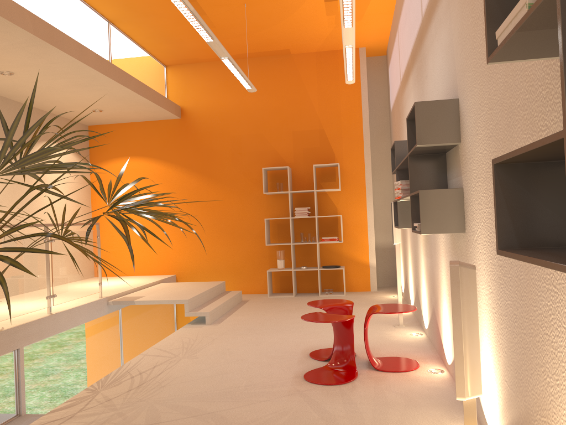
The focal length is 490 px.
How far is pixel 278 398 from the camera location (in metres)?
3.25

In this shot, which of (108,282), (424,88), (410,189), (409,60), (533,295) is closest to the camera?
(533,295)

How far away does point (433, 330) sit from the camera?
169 inches

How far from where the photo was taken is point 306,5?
20.2 ft

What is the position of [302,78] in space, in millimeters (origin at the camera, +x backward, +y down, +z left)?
(-7892, -2158, -316)

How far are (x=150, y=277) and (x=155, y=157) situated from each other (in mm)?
2001

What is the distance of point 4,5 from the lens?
4.07m

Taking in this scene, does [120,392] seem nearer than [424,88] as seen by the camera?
Yes

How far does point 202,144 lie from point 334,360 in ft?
17.0

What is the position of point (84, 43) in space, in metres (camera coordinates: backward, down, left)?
(-5.75, -1.98, 2.32)

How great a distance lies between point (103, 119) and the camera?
802 cm

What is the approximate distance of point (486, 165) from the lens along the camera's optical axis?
2358 millimetres

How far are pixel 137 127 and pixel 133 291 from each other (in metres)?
3.06

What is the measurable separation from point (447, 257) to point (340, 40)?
493 cm

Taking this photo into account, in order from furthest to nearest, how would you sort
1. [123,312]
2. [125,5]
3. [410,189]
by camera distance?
[123,312], [125,5], [410,189]

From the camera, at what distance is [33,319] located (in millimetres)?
4615

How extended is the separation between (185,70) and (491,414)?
715 centimetres

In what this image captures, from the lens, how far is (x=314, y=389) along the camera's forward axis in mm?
3395

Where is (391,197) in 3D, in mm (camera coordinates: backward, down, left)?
(-8158, -244, -1808)

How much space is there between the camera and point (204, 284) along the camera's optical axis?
715 cm

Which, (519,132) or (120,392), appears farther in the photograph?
(120,392)

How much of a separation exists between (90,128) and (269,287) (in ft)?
13.5
